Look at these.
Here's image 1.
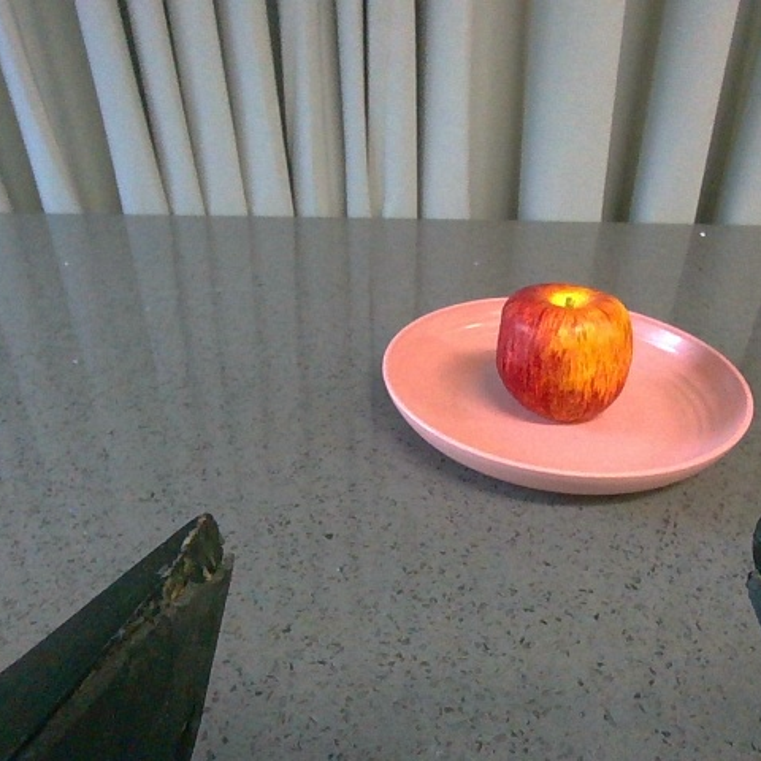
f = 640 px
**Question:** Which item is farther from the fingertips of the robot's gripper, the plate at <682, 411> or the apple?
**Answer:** plate

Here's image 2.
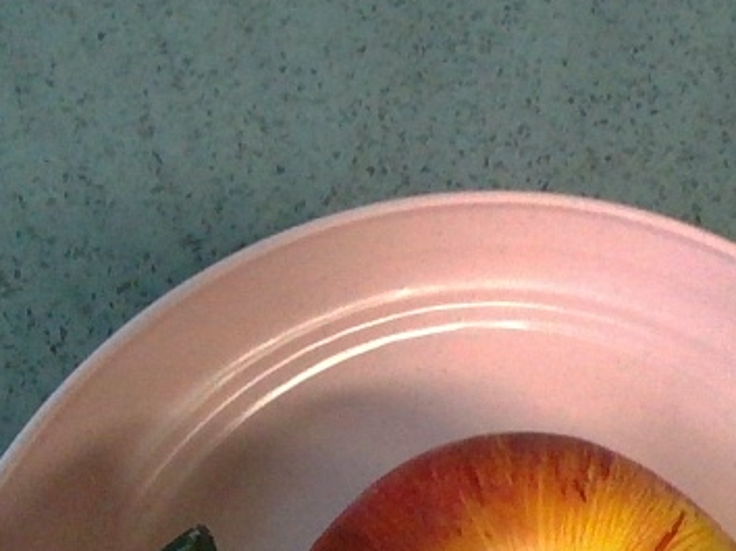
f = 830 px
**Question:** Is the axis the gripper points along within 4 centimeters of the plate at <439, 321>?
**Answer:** Yes.

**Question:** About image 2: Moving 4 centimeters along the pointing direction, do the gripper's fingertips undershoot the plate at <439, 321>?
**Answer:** Yes.

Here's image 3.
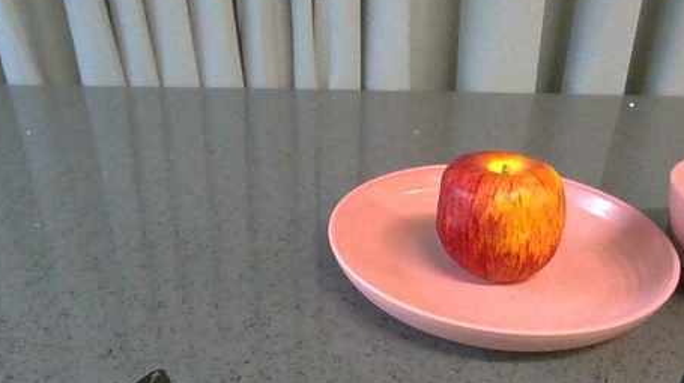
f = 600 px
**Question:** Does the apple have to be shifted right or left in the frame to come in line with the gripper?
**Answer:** left

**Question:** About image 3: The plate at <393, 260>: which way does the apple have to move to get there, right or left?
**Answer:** left

